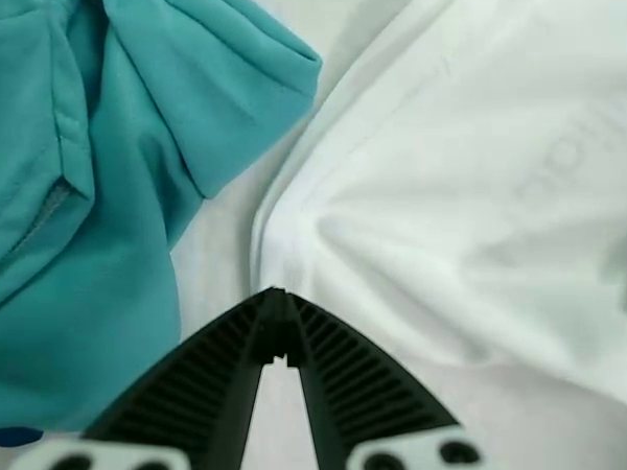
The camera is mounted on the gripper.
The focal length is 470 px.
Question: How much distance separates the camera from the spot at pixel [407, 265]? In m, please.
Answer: The spot at pixel [407, 265] sits about 0.169m away.

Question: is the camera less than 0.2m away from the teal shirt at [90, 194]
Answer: Yes.

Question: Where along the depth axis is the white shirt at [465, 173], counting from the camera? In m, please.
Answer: Its depth is about 0.168m.

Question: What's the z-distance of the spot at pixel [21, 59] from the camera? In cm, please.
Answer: About 13.4cm from the camera.

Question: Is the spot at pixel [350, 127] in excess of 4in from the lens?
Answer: Yes.

